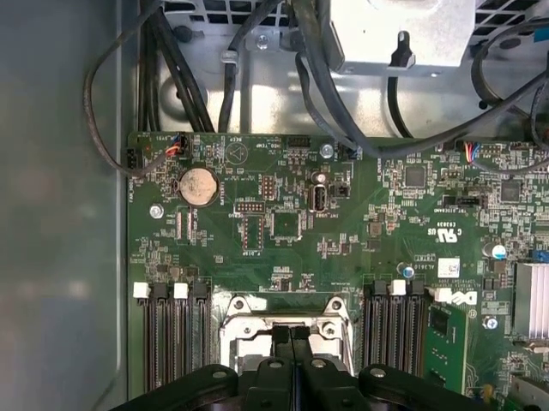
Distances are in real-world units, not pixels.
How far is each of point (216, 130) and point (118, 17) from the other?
0.076 meters

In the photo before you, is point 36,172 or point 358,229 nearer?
point 36,172

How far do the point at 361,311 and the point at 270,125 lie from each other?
122 mm

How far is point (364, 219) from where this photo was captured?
0.639 feet

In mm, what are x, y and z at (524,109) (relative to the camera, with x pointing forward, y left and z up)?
(194, -145, 58)

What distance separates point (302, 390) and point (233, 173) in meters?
0.117

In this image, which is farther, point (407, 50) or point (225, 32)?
point (225, 32)

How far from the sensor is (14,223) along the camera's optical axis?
0.105m

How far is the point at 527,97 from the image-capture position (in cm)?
19.4

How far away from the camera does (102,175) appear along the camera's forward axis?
0.536 ft

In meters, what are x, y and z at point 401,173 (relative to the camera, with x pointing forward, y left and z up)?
(0.195, -0.074, 0.021)

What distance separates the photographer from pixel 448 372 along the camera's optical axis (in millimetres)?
173

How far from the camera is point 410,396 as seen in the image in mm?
96

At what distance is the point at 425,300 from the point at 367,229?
0.165ft

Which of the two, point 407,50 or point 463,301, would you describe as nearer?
point 407,50

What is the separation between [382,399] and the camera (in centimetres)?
10.3

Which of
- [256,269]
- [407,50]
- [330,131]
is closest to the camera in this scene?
[407,50]

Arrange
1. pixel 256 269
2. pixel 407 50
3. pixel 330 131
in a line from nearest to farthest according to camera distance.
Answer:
pixel 407 50
pixel 330 131
pixel 256 269

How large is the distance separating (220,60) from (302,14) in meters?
0.094

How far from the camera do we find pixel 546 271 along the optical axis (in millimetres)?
189

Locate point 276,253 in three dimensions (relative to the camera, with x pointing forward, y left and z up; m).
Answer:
(0.193, -0.002, -0.025)

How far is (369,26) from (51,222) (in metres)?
0.130

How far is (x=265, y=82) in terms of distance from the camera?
203 mm
